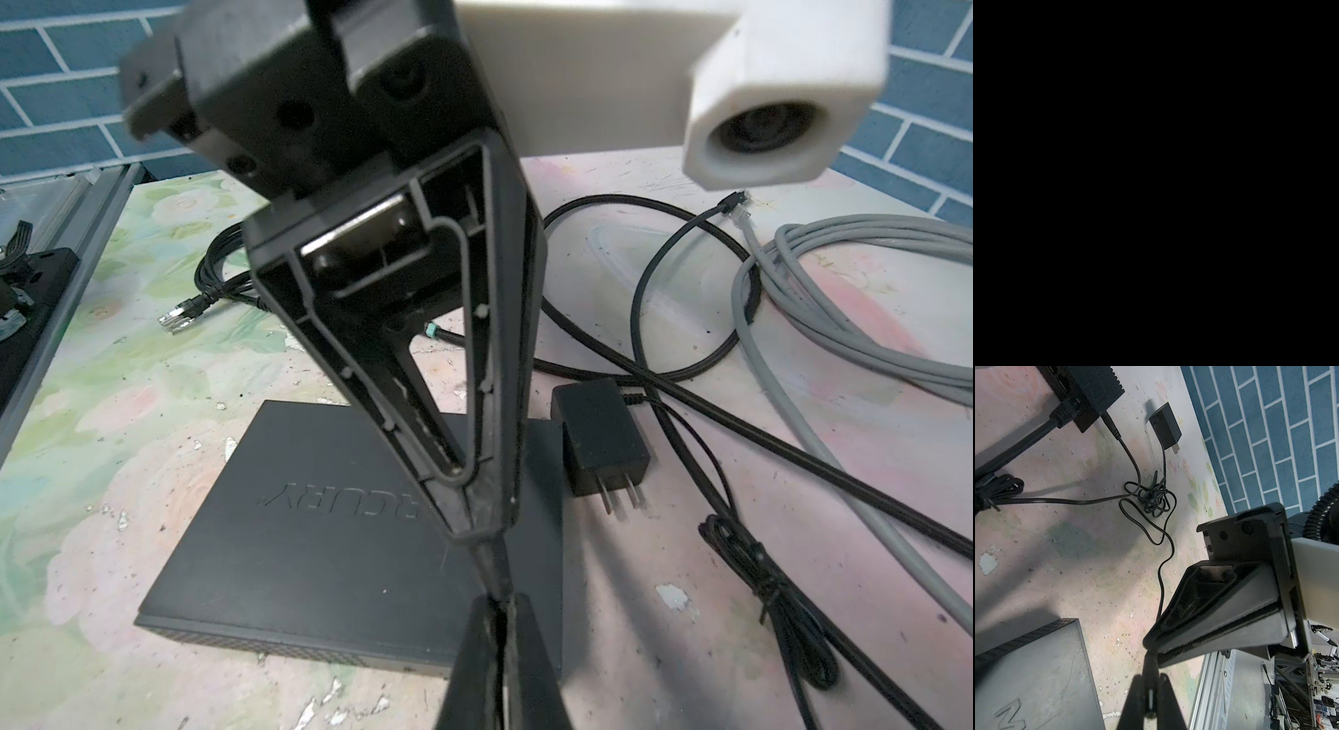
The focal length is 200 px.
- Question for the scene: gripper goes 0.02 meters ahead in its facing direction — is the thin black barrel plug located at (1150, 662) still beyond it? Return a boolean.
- False
